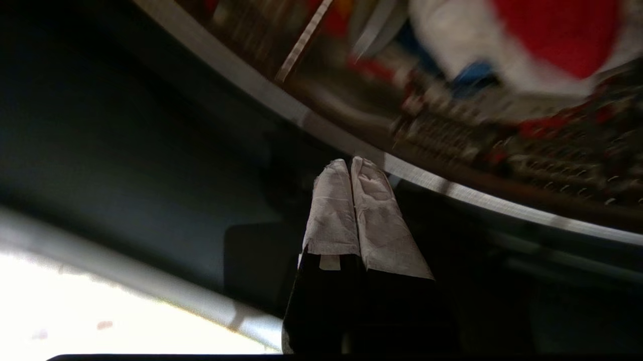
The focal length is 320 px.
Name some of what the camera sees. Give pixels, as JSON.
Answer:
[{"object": "laundry", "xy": [557, 35]}]

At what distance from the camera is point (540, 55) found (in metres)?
0.237

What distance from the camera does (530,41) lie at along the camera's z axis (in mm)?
237

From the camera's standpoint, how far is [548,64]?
9.34 inches

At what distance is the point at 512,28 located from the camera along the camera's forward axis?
0.777 ft
